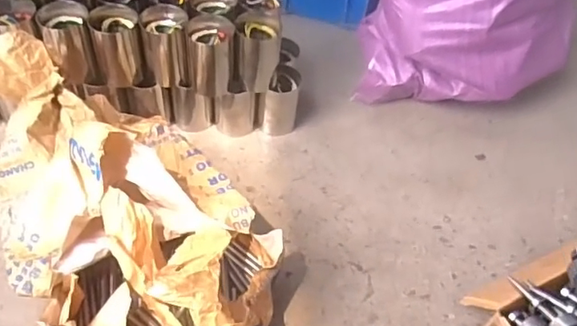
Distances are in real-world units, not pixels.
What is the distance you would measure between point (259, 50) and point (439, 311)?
1.914ft

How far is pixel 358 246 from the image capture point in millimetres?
1019

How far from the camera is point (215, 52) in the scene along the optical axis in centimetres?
100.2

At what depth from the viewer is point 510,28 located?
1.08 meters

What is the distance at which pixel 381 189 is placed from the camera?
1.10 metres

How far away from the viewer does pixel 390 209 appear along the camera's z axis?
107.4cm

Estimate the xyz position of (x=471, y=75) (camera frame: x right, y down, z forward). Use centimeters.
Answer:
(38.7, -18.5, 113.2)

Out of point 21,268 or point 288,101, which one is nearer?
point 21,268

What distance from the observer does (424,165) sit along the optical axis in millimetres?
1150

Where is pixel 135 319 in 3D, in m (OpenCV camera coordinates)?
(-0.234, 0.239, 0.806)

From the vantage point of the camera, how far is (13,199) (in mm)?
835

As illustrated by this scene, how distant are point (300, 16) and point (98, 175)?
2.720 ft

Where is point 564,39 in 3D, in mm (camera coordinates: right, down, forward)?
(613, -273, 1195)

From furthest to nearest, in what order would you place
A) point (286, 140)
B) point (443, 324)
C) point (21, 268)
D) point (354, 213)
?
point (286, 140)
point (354, 213)
point (443, 324)
point (21, 268)

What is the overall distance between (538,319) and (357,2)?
2.909 feet

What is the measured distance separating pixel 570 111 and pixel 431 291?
2.134 feet

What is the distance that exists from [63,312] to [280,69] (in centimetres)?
62.5

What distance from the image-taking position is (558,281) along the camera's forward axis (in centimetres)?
84.3

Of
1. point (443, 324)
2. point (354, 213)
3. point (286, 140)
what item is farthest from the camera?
point (286, 140)

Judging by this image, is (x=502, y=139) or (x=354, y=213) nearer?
(x=354, y=213)

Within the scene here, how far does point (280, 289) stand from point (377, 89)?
51.5cm

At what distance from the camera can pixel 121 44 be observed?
1002 millimetres

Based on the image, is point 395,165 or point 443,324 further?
point 395,165
